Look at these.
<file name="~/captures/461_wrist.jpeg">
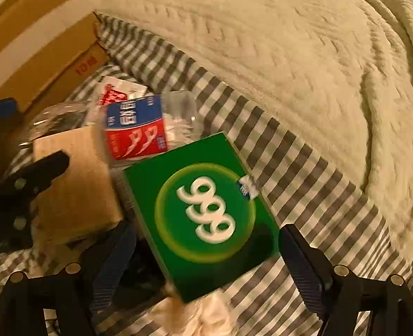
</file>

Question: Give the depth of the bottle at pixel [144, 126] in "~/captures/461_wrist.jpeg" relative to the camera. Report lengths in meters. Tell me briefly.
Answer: Approximately 0.189 meters.

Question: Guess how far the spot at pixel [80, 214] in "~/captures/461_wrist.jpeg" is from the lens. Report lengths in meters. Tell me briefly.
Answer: Roughly 0.170 meters.

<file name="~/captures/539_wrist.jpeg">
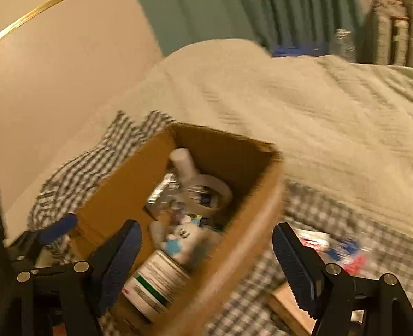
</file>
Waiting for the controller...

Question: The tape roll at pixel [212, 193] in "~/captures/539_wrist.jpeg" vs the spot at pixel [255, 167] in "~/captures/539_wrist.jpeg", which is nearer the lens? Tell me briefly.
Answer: The spot at pixel [255, 167] in "~/captures/539_wrist.jpeg" is nearer the lens.

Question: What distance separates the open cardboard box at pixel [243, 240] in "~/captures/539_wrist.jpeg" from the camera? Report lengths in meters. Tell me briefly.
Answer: 0.231 meters.

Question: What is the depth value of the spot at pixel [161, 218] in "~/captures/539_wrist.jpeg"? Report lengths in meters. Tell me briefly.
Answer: 0.353 meters.

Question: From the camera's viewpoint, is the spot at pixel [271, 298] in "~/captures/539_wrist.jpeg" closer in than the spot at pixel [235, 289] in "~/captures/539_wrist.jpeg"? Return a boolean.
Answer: true

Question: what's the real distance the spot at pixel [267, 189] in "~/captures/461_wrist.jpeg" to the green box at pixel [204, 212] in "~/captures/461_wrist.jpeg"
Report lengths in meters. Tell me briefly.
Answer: Just about 0.089 meters.

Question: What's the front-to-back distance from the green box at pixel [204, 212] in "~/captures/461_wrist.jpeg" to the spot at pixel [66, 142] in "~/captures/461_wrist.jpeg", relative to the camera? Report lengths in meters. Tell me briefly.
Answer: Around 0.052 meters deeper.

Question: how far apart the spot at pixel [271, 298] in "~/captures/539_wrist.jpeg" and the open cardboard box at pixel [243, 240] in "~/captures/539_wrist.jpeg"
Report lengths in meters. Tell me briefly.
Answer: Straight line: 0.097 meters.

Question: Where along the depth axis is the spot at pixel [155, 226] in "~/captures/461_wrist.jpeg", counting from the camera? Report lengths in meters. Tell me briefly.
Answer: The spot at pixel [155, 226] in "~/captures/461_wrist.jpeg" sits about 0.129 meters away.

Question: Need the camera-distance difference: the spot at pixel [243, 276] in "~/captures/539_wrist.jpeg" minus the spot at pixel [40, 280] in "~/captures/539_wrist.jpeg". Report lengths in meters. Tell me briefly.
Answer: 0.228 meters farther.

